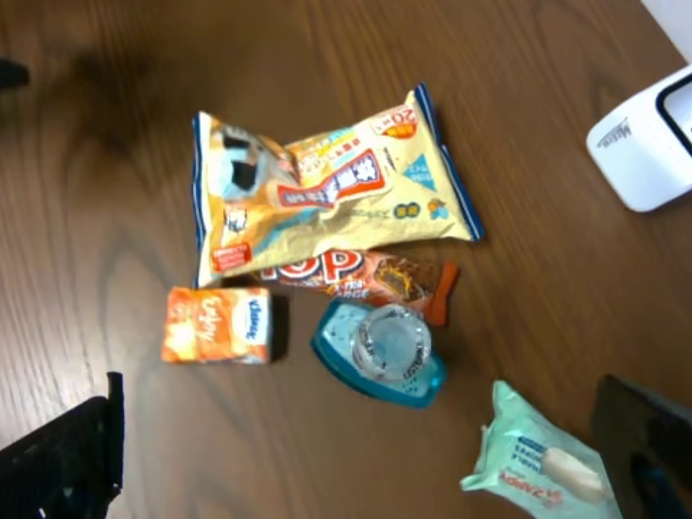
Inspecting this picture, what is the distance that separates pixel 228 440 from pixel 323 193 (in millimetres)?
194

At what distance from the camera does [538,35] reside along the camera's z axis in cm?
45.7

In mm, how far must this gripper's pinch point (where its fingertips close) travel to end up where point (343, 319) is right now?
141

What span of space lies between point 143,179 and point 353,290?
0.20 metres

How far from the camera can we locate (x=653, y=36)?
46.8 centimetres

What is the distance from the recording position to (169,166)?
392 mm

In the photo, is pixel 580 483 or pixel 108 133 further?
pixel 108 133

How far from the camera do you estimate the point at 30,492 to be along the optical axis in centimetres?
6.5

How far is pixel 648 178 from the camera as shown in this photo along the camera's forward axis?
0.38 m

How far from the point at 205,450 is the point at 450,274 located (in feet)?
0.75

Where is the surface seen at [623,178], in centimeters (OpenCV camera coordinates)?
(23.9, -7.0, 40.1)

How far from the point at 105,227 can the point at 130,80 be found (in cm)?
13.8

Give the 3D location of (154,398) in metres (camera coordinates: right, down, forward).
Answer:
(-0.140, 0.102, 0.342)

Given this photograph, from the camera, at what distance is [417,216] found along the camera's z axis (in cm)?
35.1

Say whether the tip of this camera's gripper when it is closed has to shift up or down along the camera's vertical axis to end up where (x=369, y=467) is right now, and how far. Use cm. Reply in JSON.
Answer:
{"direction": "down", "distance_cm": 11.7}

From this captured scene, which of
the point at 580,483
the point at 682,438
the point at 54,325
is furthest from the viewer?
the point at 54,325

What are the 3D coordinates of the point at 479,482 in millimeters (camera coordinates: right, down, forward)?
(91, 152, 318)

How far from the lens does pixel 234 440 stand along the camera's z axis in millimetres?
339

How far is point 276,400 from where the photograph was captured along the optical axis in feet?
1.14

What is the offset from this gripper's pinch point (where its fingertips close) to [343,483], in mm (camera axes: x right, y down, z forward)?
(-1, 127, 241)

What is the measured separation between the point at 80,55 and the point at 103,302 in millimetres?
229

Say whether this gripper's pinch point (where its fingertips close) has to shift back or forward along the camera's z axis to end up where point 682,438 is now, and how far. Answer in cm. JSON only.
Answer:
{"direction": "back", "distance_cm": 2.5}

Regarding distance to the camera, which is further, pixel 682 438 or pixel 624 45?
pixel 624 45

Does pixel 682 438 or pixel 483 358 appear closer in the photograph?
pixel 682 438

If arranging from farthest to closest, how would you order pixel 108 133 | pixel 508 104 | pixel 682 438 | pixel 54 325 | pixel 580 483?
pixel 508 104 → pixel 108 133 → pixel 54 325 → pixel 580 483 → pixel 682 438

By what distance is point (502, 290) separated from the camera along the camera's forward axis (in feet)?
1.26

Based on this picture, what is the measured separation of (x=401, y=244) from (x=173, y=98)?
0.778ft
